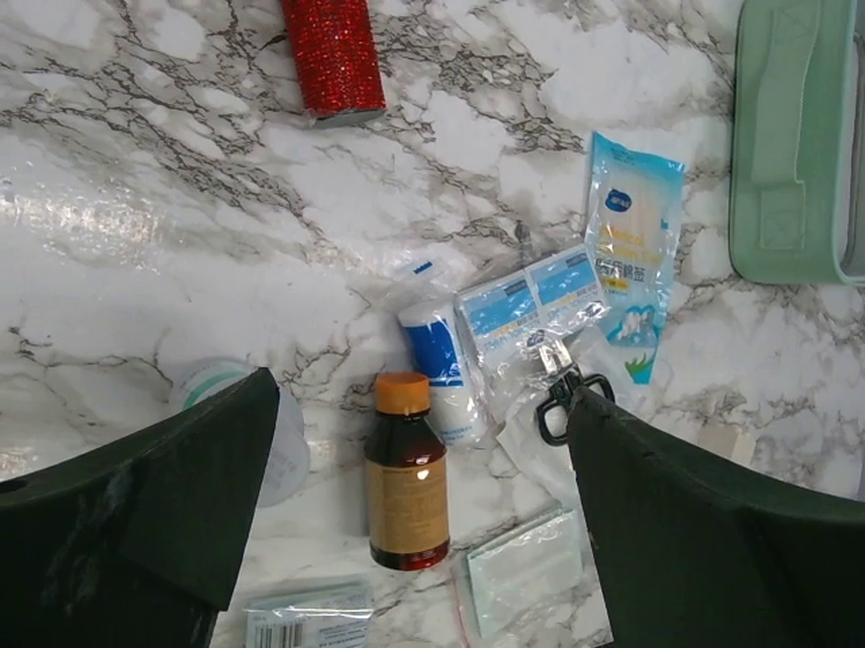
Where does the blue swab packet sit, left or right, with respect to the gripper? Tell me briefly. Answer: Right for the blue swab packet.
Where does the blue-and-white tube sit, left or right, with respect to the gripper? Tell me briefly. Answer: Right for the blue-and-white tube.
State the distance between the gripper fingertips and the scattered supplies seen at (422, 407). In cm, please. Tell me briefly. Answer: My estimate: 13.0 cm.
